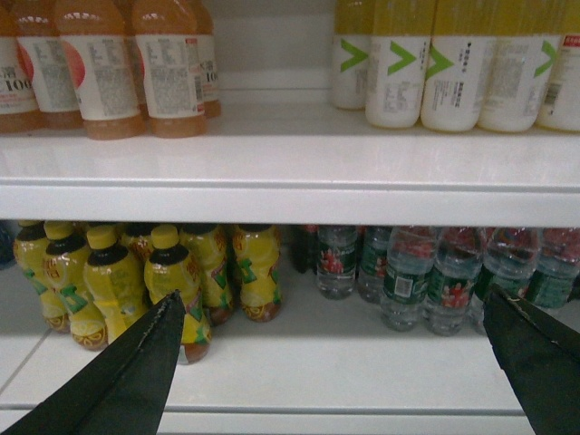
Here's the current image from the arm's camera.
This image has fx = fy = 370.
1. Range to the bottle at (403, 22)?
Roughly 38.3 cm.
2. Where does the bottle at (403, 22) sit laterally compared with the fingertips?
Right by 10.6 cm.
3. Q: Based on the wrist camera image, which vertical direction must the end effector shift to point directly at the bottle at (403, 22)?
Up.
